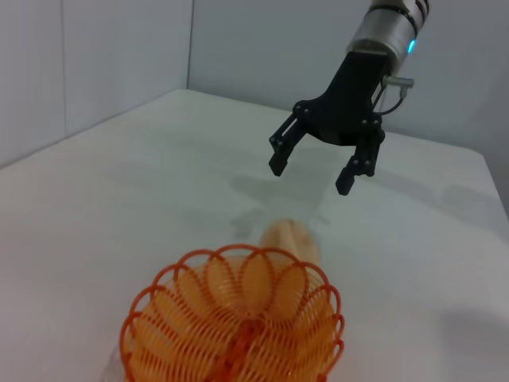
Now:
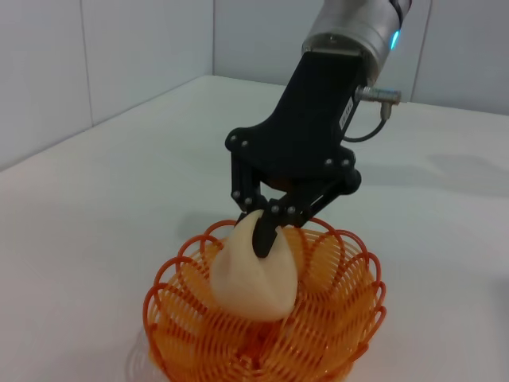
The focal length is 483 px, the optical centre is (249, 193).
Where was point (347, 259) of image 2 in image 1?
[310, 289]
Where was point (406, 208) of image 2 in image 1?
[366, 238]
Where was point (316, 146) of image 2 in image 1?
moved
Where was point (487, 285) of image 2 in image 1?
[436, 317]
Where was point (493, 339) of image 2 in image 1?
[439, 370]
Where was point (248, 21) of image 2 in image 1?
[224, 39]
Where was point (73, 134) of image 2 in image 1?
[46, 146]
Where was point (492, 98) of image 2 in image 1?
[450, 130]
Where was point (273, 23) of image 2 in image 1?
[249, 44]
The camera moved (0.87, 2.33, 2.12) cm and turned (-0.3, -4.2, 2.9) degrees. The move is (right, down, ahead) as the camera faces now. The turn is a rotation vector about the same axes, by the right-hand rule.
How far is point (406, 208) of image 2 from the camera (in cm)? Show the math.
In image 1: (366, 238)
Lens distortion: small
Without the rotation = (366, 238) rotated by (0.3, 4.2, -2.9) degrees = (406, 229)
Shift in y = 229 − 208 = 21 px
Pixels from centre = 229 − 193 = 36 px
Depth = (focal length × move down − pixels from centre × move ahead) ÷ shift = (483 × 2.33 − 36 × 2.12) ÷ 21 = (1125.39 − 76.32) ÷ 21 = 1049.07 ÷ 21 = 50.0 cm
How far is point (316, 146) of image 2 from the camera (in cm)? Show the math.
In image 1: it moved, so can't triangulate
Estimated depth ≈ 28.7 cm
